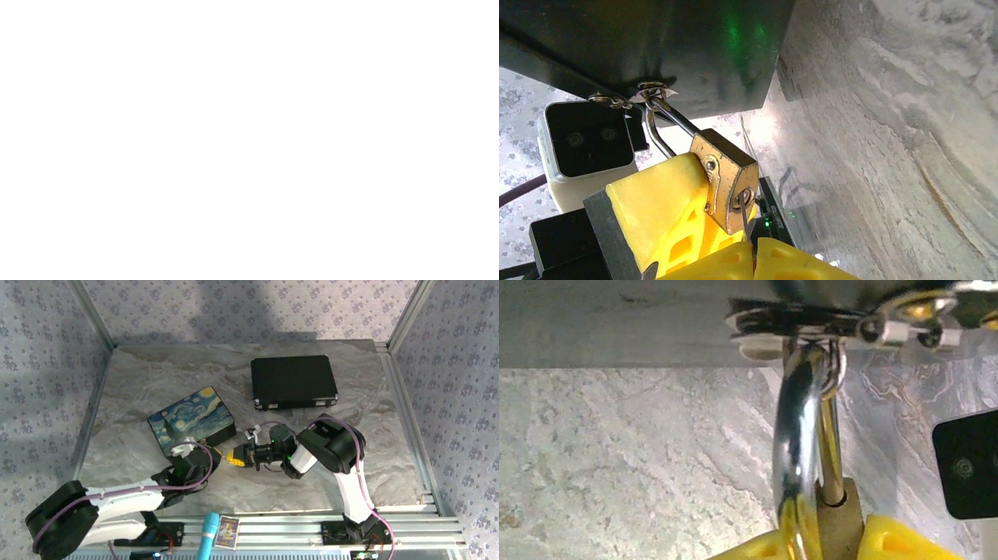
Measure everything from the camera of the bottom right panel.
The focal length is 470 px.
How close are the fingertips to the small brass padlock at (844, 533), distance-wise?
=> 1.3 cm
